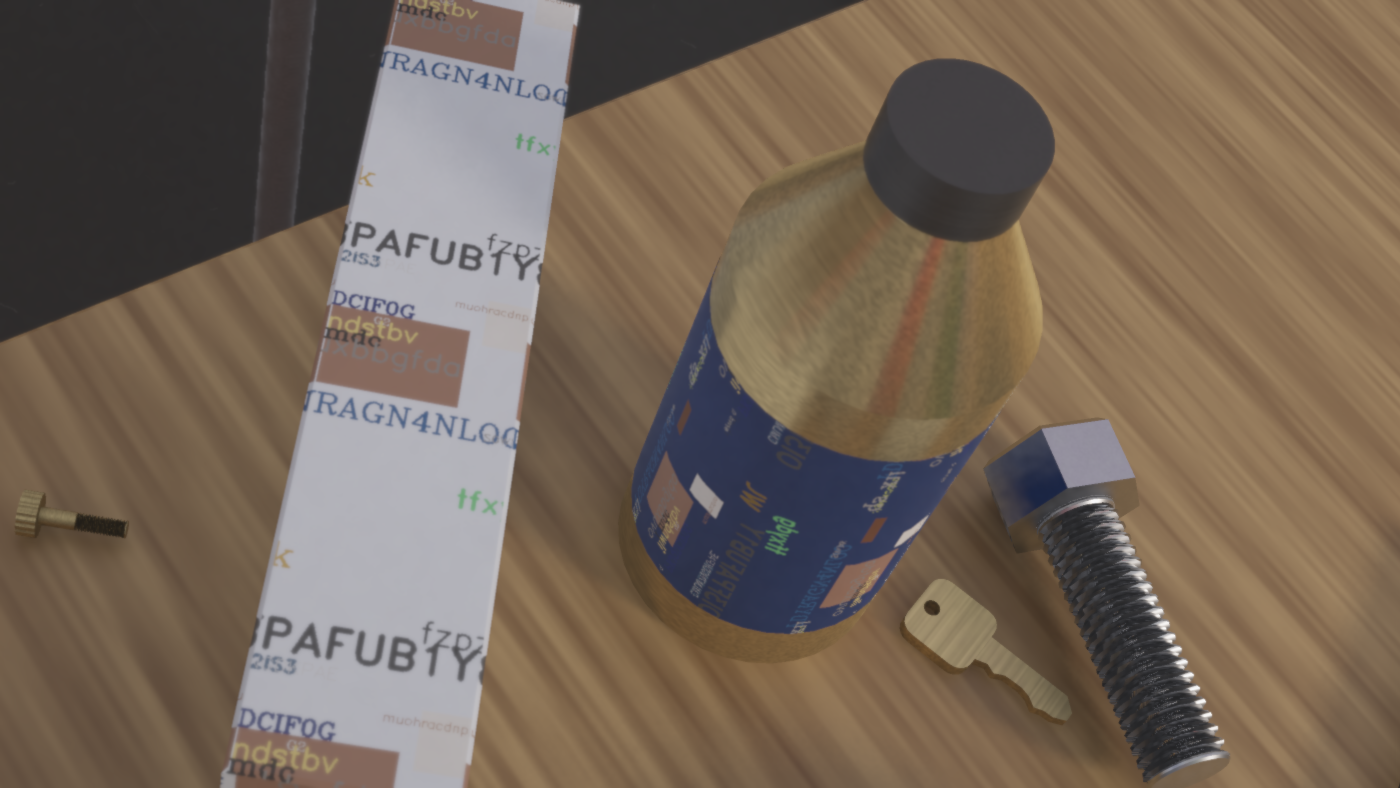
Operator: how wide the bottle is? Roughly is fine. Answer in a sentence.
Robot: I'd say 59 millimetres.
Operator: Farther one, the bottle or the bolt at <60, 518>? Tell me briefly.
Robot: The bolt, I'd say.
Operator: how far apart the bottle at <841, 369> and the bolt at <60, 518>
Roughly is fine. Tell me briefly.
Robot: Approximately 170 millimetres.
